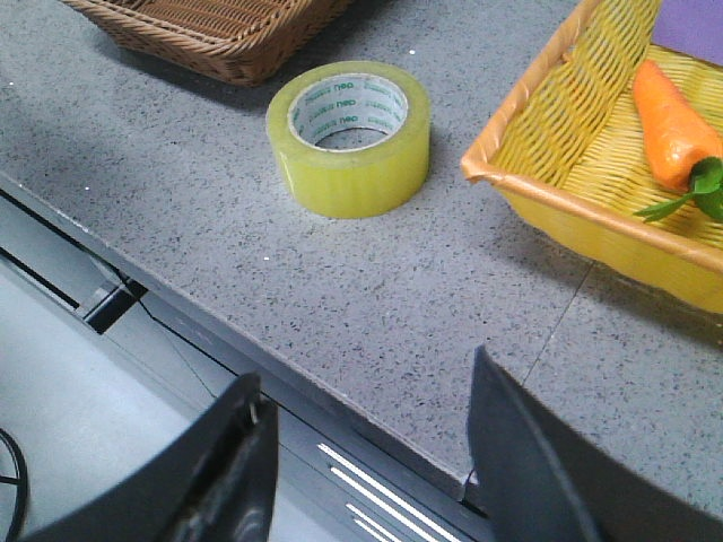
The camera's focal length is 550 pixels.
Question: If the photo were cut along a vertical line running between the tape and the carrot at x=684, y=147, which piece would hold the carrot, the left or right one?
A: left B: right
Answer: B

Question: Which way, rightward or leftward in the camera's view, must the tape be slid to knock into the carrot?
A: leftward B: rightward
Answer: B

